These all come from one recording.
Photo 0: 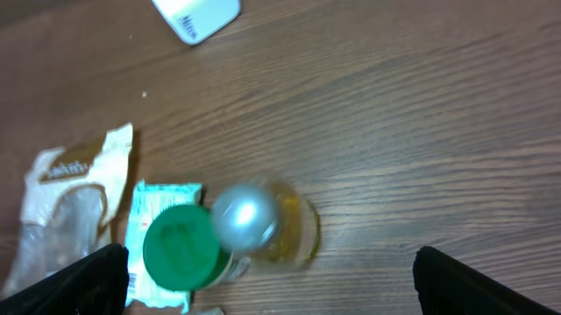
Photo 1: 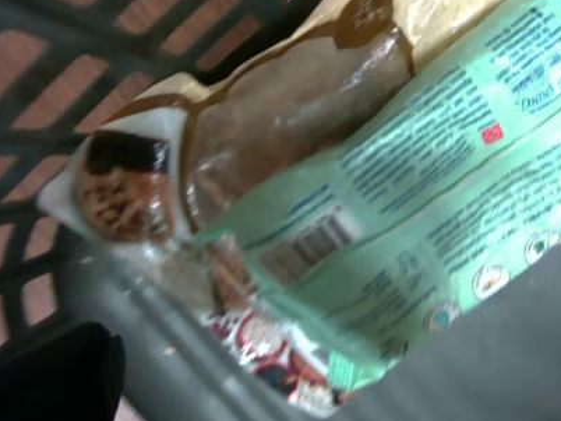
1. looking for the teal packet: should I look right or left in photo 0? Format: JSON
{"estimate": "left"}
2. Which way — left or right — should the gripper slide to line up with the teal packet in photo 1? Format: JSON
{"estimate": "right"}
